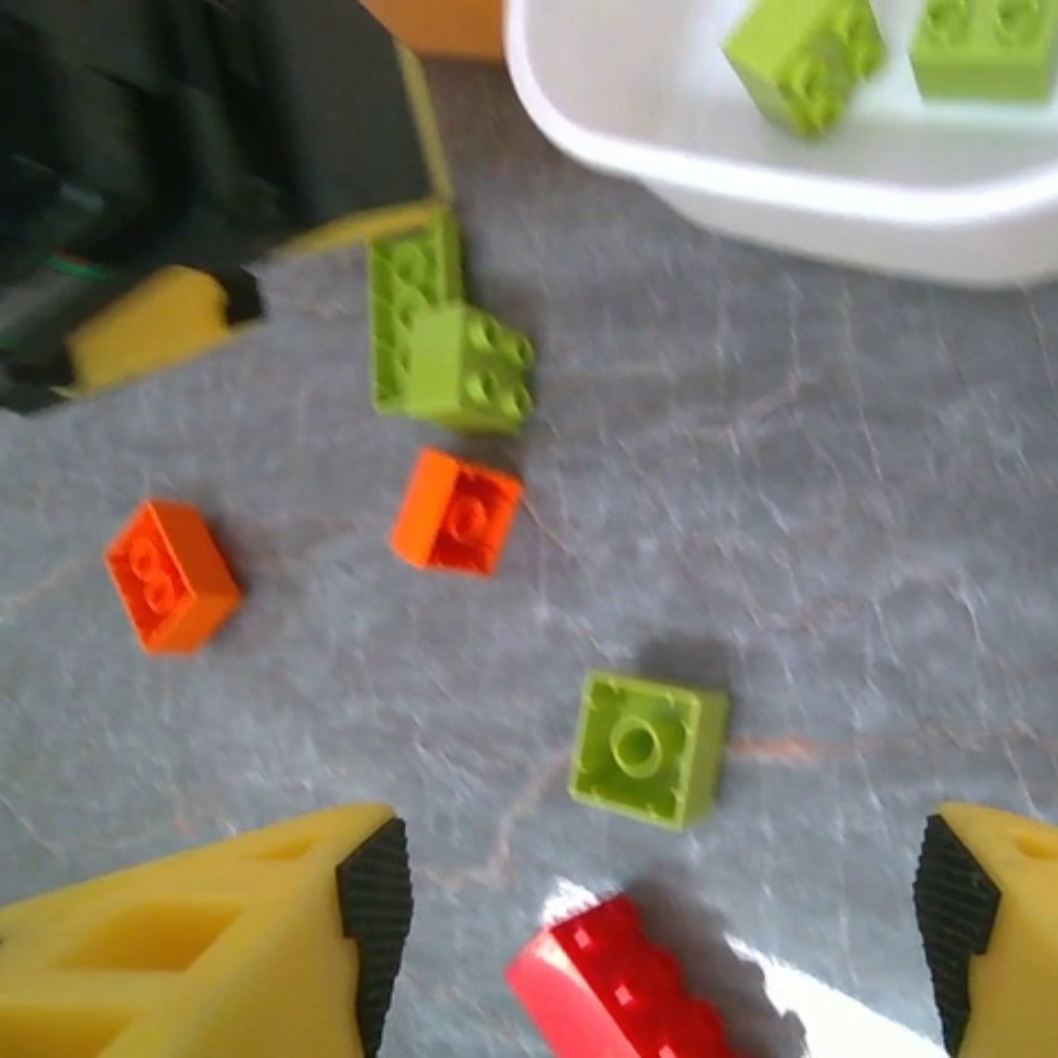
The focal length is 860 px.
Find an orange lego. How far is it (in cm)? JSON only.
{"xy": [177, 589], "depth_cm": 30.3}
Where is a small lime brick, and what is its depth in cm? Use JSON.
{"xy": [799, 54], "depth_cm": 20.8}
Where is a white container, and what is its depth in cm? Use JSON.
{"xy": [633, 104], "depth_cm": 24.3}
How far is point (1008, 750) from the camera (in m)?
0.195
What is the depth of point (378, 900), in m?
0.084
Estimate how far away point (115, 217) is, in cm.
13.6
